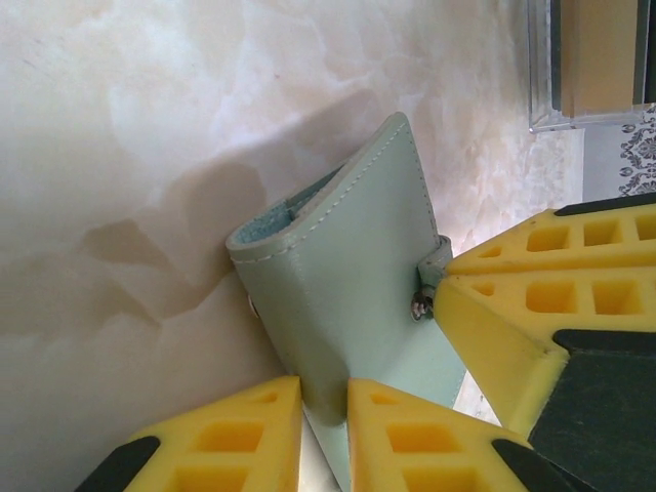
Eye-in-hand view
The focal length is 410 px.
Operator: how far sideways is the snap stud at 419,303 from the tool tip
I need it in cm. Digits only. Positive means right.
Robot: 2.8
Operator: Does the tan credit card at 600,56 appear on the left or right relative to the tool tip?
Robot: right
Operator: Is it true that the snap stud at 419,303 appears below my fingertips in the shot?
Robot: no
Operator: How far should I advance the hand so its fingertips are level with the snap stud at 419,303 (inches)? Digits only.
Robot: 1.2
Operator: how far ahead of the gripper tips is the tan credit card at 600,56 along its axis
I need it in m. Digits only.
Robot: 0.209
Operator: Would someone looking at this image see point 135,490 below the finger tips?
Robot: yes
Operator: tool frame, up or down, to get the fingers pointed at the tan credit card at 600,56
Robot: up
